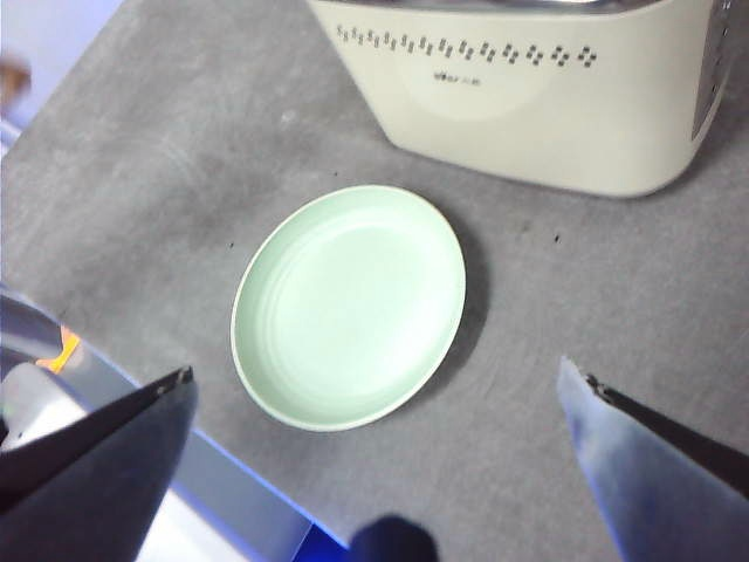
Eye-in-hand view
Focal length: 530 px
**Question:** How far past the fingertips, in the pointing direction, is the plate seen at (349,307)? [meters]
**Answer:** Still 0.271 meters.

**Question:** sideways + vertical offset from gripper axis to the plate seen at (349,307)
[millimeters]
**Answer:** The in-plane displacement from the gripper axis to the plate seen at (349,307) amounts to 27 millimeters to the left and 102 millimeters down.

